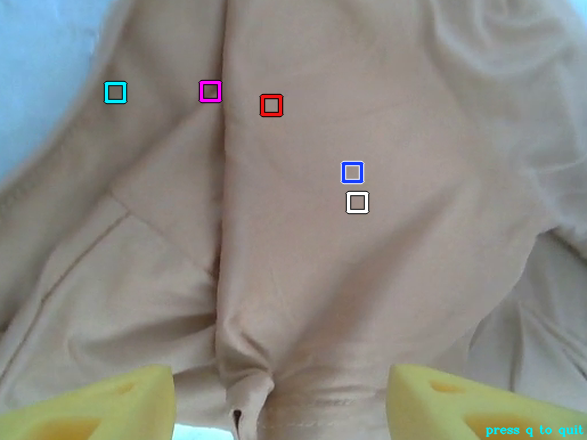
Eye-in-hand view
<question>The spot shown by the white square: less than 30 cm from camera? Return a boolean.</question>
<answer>true</answer>
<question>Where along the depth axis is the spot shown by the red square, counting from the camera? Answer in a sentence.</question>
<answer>Seen from the camera, the spot shown by the red square lies at a depth of 16.0 cm.</answer>
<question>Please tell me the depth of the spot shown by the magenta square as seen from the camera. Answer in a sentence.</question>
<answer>The estimated depth of the spot shown by the magenta square from the camera is 14.9 cm.</answer>
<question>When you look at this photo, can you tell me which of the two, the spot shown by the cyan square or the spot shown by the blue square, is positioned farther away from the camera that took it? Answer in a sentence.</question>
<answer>Seen from the camera, of the spot shown by the cyan square and the spot shown by the blue square the further one is the spot shown by the blue square.</answer>
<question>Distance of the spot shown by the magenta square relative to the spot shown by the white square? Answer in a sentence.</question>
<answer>The actual distance between the spot shown by the white square and the spot shown by the magenta square is close to 7.3 cm.</answer>
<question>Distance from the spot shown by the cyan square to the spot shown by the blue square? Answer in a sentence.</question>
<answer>A straight line from the spot shown by the blue square to the spot shown by the cyan square would be 9.3 cm long.</answer>
